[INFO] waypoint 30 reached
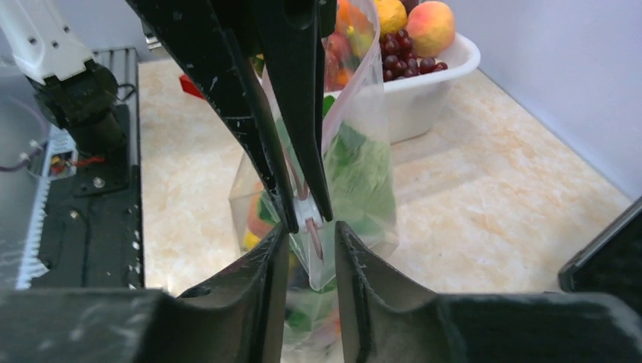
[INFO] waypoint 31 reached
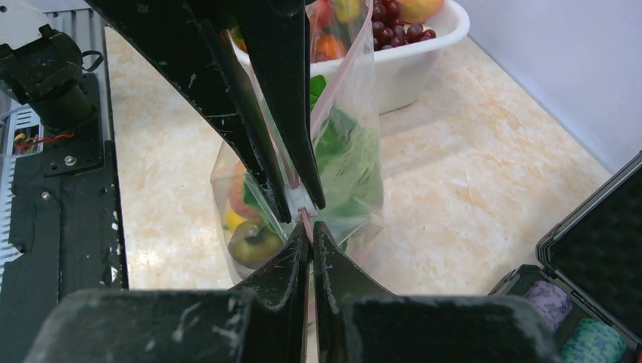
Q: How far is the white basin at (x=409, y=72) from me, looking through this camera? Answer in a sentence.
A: I'd estimate 18.1 inches.
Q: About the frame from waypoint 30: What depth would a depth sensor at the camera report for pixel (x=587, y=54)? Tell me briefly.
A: 21.5 inches, roughly.
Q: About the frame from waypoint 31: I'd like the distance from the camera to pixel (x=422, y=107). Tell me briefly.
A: About 22.2 inches.
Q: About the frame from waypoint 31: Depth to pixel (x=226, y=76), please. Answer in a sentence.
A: The camera is 3.2 inches from pixel (x=226, y=76).
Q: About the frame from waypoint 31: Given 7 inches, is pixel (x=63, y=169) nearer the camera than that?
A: no
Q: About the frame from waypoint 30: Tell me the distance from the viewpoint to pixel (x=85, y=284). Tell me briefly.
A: Depth: 14.7 inches.
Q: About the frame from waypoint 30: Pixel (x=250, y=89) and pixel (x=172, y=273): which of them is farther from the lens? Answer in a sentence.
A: Pixel (x=172, y=273) is deeper.
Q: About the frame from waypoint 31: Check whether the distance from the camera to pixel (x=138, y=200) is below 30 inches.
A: yes
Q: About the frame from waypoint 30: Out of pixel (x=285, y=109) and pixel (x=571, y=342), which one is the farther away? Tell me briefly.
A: Pixel (x=285, y=109).
